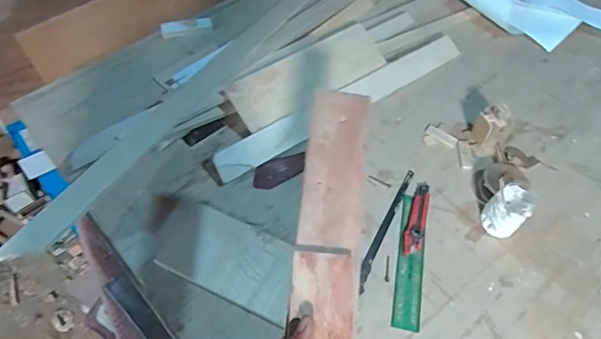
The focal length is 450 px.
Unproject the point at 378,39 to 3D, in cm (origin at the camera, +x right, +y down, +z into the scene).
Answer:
(18.5, -30.8, 106.1)

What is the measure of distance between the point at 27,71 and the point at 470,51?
1278mm

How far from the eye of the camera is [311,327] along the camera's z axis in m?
0.378

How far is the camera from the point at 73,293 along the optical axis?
1.454 metres

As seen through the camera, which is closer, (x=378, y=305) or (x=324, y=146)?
(x=324, y=146)

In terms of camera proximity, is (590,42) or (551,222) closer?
(551,222)

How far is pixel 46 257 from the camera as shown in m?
1.530

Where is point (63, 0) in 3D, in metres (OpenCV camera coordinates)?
(-0.696, -0.494, 1.311)

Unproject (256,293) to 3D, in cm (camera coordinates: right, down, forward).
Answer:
(-7.3, 20.4, 73.8)

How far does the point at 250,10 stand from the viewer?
1.118 meters

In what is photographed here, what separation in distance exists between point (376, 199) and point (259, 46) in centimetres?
42.6

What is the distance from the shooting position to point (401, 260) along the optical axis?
2.591 ft

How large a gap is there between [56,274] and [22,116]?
0.776 m

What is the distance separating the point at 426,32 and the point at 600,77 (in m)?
0.434

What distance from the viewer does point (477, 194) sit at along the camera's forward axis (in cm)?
87.5

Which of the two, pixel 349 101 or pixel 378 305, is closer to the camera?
pixel 349 101

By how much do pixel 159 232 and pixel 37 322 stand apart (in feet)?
3.044

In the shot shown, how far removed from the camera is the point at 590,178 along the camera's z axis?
2.980 ft

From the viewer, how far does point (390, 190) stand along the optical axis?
34.32 inches

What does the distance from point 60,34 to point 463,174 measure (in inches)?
47.81

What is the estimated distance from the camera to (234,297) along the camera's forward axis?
2.412ft

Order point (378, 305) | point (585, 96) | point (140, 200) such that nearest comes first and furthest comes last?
point (378, 305), point (140, 200), point (585, 96)

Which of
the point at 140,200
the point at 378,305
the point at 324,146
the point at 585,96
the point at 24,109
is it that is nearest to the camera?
the point at 324,146
